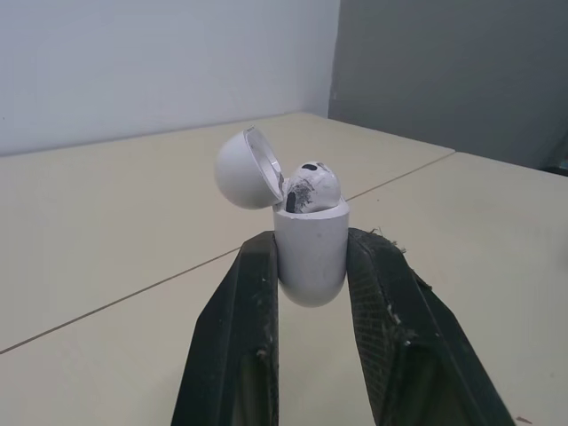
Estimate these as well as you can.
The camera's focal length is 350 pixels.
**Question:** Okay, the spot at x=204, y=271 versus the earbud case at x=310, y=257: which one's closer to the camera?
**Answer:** the earbud case at x=310, y=257

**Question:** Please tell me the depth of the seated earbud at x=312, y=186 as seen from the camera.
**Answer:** 8.5 cm

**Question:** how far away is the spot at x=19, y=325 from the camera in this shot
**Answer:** 22.2 cm

